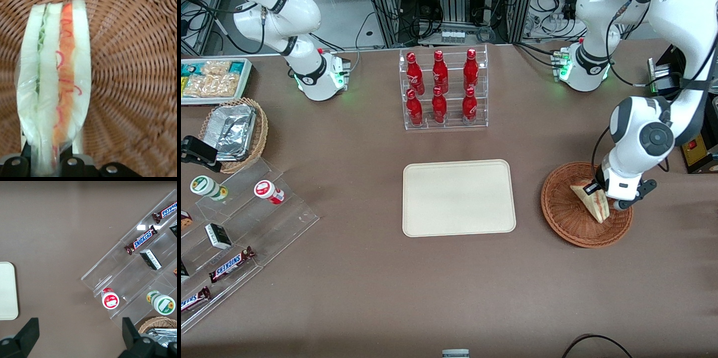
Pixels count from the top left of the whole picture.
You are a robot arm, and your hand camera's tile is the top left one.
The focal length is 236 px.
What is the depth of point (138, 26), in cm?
24.0
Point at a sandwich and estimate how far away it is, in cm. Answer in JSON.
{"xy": [54, 84], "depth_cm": 15.1}
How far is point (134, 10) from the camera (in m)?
0.238
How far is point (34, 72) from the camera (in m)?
0.155
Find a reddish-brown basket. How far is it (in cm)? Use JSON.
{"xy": [158, 41], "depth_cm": 24.2}
